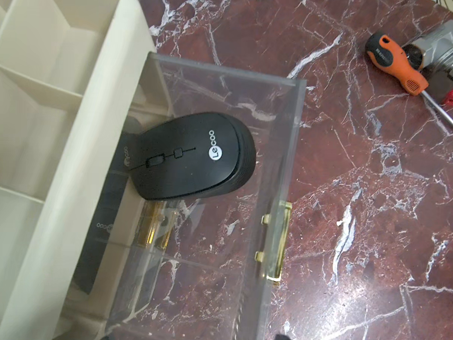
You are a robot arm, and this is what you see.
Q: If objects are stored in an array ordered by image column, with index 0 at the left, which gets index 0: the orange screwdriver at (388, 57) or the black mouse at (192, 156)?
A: the black mouse
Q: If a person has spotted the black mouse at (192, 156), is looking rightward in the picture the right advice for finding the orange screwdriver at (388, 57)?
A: yes
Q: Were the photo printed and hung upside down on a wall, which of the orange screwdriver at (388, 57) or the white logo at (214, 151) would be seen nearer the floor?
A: the orange screwdriver
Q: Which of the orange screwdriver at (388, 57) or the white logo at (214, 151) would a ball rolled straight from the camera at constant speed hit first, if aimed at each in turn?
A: the white logo
